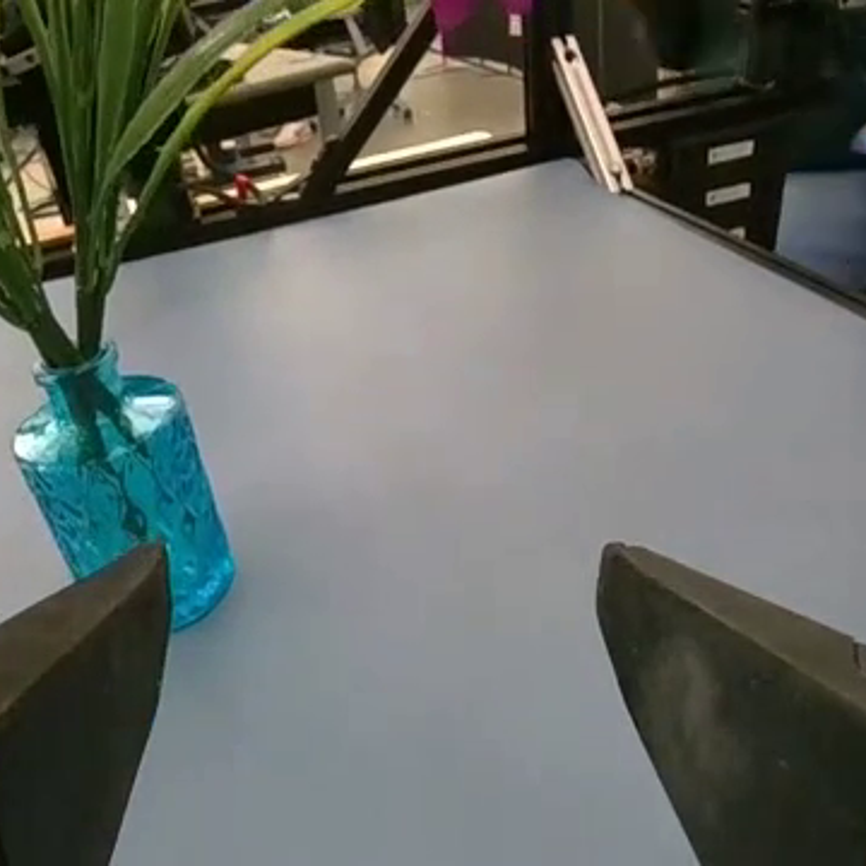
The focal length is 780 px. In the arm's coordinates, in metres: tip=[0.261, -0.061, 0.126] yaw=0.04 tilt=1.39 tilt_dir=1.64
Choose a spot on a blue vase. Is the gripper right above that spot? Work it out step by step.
Blue vase: pixel (123, 489)
Spot straight below the gripper: below the picture
Offset right in the picture ≈ -0.090 m
Offset up in the picture ≈ 0.143 m
Picture right, in the arm's axes = (cos(yaw), sin(yaw)) = (cos(0.04), sin(0.04)) = (0.999, 0.040)
Picture up, in the arm's axes = (-sin(yaw), cos(yaw)) = (-0.040, 0.999)
Move = offset right * picture right + offset up * picture up = -0.090 * (0.999, 0.040) + 0.143 * (-0.040, 0.999) = (-0.096, 0.139) m
Target = tip + move = (0.261, -0.061) + (-0.096, 0.139) = (0.165, 0.078) m
Distance to move = sqrt((-0.096)^2 + 0.139^2) = 0.169 m
Lined up (within 0.02 m)? 0.169 >= 0.02, so no
